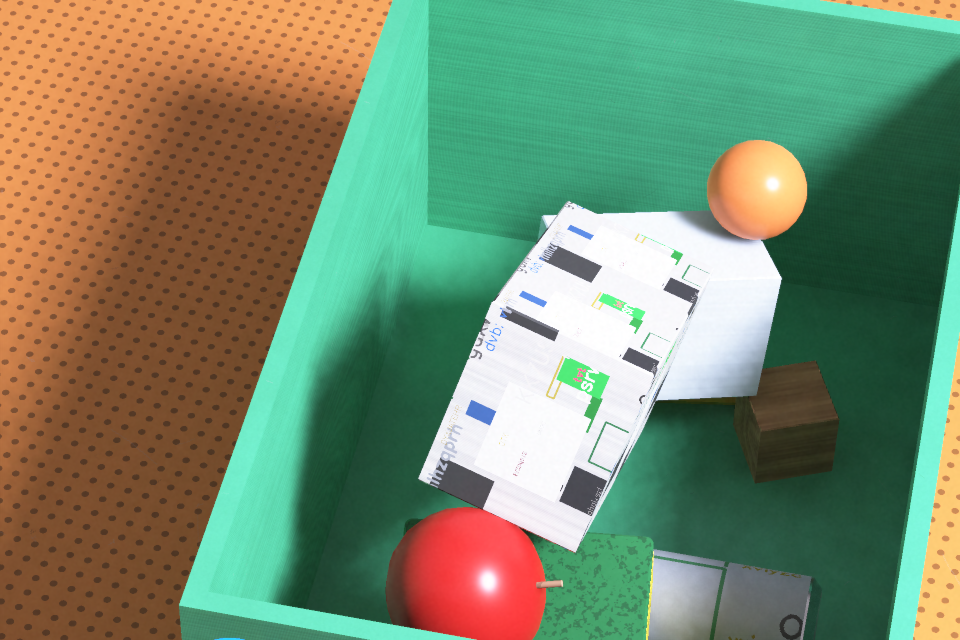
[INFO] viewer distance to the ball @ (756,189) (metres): 1.36
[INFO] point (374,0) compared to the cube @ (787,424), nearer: cube @ (787,424)
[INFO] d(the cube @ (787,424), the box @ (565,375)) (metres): 0.22
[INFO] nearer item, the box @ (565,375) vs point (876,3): box @ (565,375)
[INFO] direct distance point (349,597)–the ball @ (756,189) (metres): 0.24
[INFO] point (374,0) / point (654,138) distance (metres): 0.24
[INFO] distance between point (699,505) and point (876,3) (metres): 0.35
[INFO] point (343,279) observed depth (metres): 1.33
